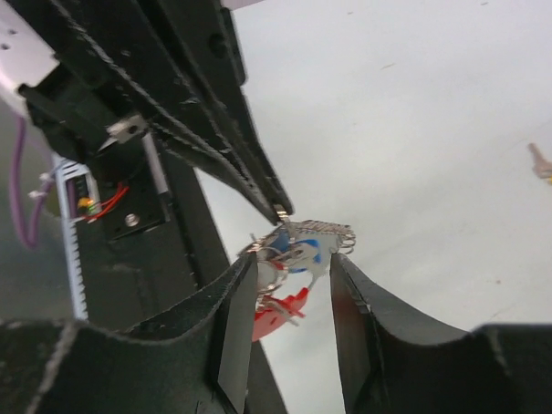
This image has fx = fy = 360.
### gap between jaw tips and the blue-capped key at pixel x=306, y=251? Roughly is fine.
35 millimetres

